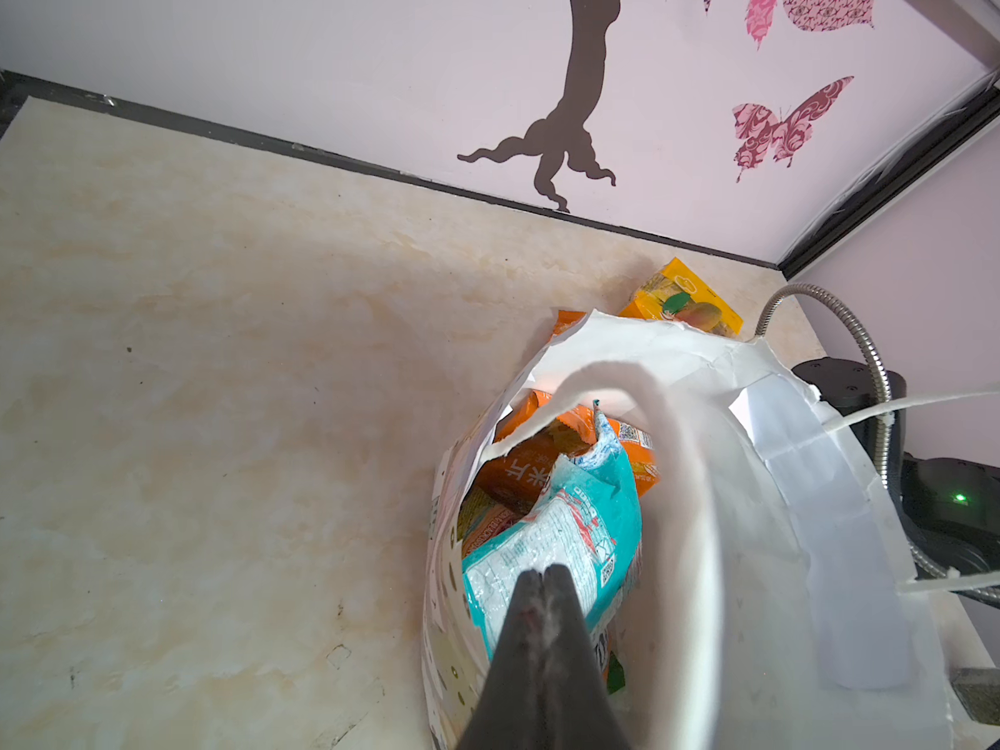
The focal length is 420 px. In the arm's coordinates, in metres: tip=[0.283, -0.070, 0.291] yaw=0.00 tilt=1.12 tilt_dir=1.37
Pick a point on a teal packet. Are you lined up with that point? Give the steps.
Teal packet: pixel (580, 529)
Going straight down, the gripper lands at: (442, 635)
Offset right in the image ≈ 0.056 m
Offset up in the image ≈ 0.039 m
Image right, in the arm's axes = (cos(yaw), sin(yaw)) = (cos(0.00), sin(0.00)) = (1.000, 0.000)
Image up, in the arm's axes = (-sin(yaw), cos(yaw)) = (0.000, 1.000)
Move = offset right * image right + offset up * image up = 0.056 * (1.000, 0.000) + 0.039 * (0.000, 1.000) = (0.056, 0.039) m
New position = tip + move = (0.283, -0.070) + (0.056, 0.039) = (0.339, -0.031) m
Distance to move = sqrt(0.056^2 + 0.039^2) = 0.068 m
Lined up (within 0.02 m)? 0.068 >= 0.02, so no
